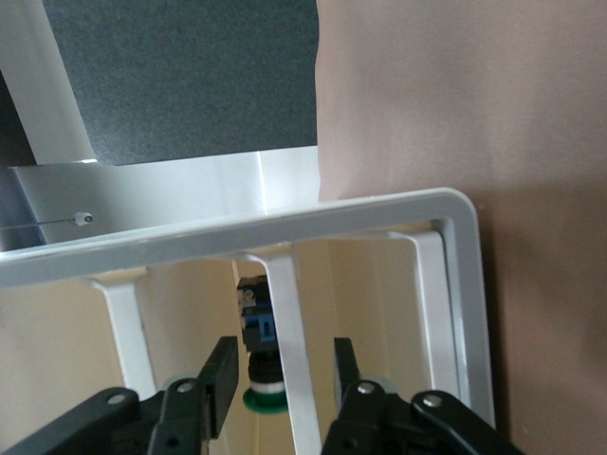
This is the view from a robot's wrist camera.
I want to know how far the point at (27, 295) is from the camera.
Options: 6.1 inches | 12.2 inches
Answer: 6.1 inches
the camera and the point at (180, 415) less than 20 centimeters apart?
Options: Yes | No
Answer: Yes
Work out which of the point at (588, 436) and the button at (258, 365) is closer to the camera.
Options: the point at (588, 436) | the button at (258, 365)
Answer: the point at (588, 436)
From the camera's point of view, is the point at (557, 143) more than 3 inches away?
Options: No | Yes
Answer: Yes
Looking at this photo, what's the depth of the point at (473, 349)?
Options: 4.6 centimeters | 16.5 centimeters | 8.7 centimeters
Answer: 16.5 centimeters
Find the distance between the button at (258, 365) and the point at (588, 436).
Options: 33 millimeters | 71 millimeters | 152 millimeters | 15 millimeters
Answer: 152 millimeters
